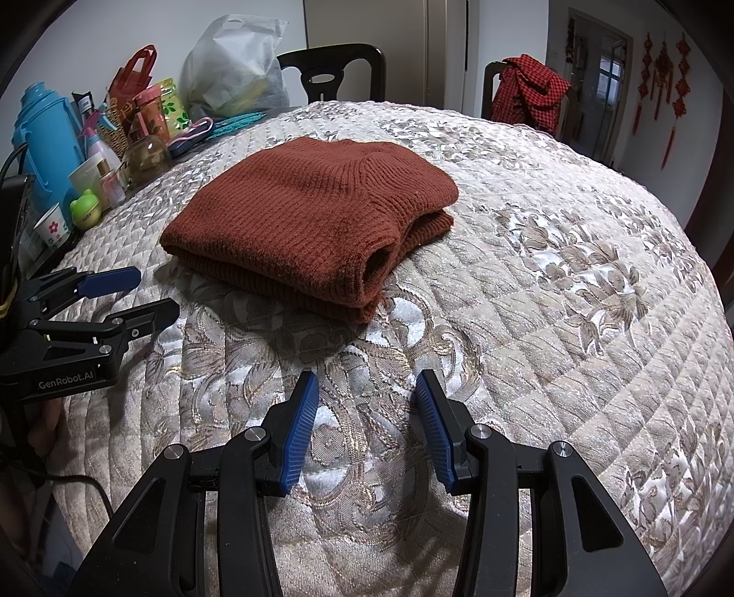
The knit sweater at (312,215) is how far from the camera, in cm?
Approx. 14.9 centimetres.
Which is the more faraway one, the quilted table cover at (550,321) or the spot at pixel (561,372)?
The quilted table cover at (550,321).
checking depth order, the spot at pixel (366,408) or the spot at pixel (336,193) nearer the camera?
The spot at pixel (366,408).
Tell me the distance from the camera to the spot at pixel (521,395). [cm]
Approx. 11.8 centimetres.
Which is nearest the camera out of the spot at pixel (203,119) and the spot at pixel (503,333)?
The spot at pixel (503,333).
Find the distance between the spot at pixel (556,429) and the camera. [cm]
Approx. 10.5 centimetres.
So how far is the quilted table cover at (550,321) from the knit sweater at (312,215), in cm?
Approx. 15.3 centimetres.
